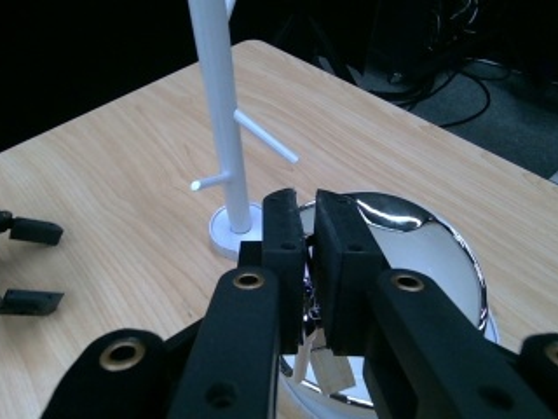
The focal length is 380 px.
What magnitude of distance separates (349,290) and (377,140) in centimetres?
39.0

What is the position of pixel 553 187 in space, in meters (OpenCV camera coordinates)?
(0.276, -0.022, 0.383)

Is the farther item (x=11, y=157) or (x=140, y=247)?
(x=11, y=157)

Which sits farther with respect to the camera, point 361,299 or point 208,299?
point 208,299

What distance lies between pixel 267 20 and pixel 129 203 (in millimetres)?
1100

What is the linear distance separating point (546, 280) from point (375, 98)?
0.29m

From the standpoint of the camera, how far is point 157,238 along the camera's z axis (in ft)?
1.19

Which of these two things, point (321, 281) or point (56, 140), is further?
point (56, 140)

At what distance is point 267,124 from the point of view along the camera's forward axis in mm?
472

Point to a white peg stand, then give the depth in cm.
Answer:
[220,114], 25.0 cm

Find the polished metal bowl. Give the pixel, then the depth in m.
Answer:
[429, 250], 0.221 m

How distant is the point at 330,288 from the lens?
82mm

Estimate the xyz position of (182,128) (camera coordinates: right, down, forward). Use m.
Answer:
(-0.121, -0.102, 0.474)

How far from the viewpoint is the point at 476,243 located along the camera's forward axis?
1.122 ft

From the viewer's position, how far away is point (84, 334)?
0.30 m

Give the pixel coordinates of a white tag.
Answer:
(332, 374)

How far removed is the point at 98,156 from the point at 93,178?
0.04 metres

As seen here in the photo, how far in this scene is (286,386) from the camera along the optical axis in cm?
26.6

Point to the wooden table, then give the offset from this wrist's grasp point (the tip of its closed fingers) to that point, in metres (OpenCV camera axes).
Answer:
[103, 166], offset (-0.210, -0.056, 0.322)

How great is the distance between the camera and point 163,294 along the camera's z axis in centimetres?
32.3

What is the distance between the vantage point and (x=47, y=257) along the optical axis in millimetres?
354
